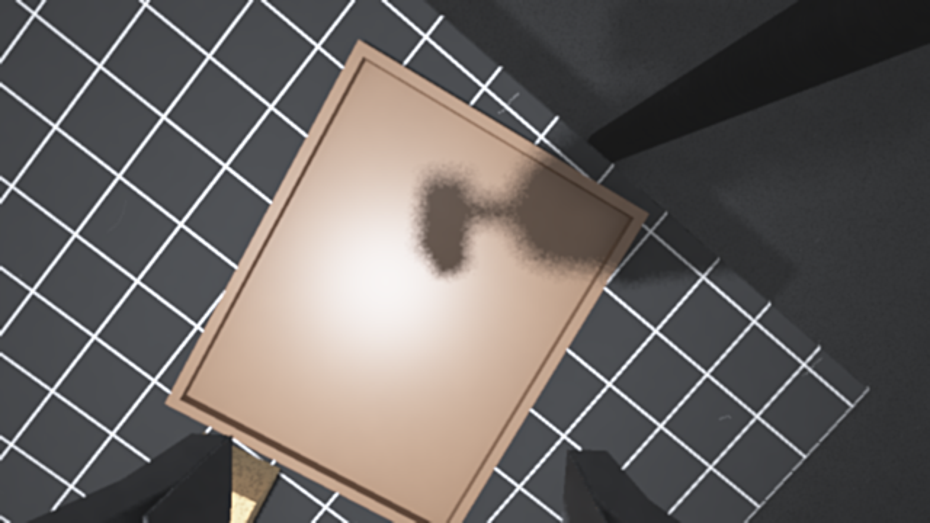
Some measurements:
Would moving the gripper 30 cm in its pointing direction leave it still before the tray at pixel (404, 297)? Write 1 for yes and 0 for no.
0
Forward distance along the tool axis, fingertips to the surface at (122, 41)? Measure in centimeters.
approx. 21.3 cm
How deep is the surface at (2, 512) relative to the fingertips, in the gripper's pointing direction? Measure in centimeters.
approx. 21.7 cm
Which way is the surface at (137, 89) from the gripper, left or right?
left
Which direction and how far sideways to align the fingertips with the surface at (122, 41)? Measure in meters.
0.219 m left
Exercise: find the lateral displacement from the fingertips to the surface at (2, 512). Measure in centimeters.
33.8 cm left
